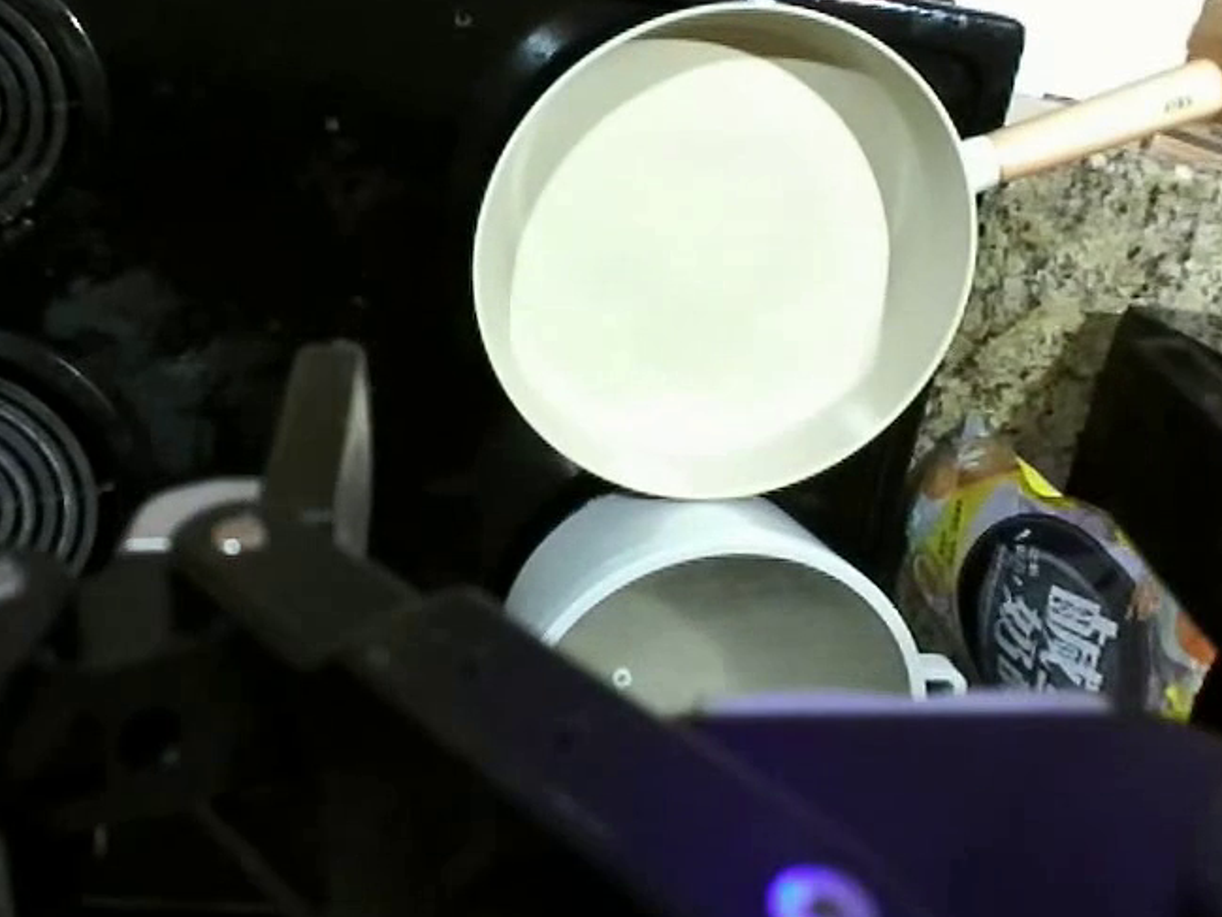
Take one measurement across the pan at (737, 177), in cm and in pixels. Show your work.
True size ≈ 24.9 cm
Edges: (657, 19), (955, 331)
Size in the image = √((955 - 657)² + (331 - 19)²) = 431 px
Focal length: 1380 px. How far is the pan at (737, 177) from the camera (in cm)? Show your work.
Distance = focal length × true size / size in the image = 1380 × 24.9 / 431 = 79.7 cm
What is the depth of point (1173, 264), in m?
0.939
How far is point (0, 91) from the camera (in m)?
0.737
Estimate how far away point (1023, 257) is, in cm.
92.0
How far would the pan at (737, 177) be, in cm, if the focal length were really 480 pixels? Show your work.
Distance = focal length × true size / size in the image = 480 × 24.9 / 431 = 27.7 cm
